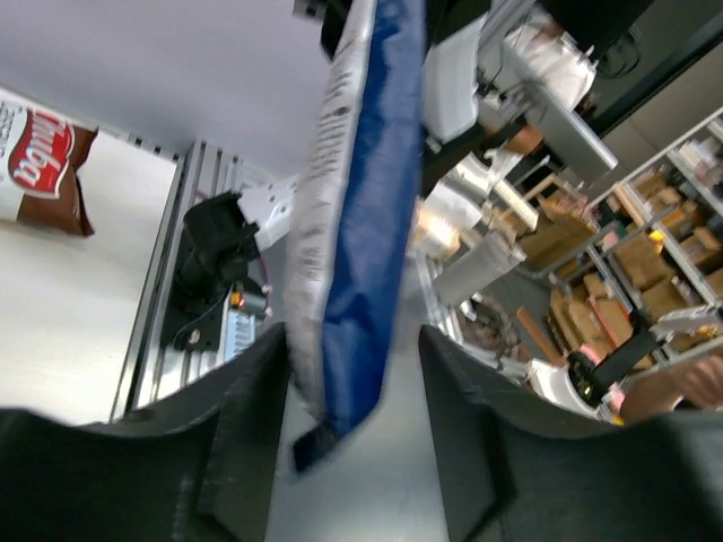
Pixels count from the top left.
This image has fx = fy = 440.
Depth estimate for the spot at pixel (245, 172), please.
80.8 centimetres
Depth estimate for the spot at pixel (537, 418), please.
7.0 centimetres
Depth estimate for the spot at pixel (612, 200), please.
378.1 centimetres
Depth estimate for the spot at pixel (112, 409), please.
44.8 centimetres
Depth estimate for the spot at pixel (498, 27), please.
66.2 centimetres
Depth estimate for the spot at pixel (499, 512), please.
6.7 centimetres
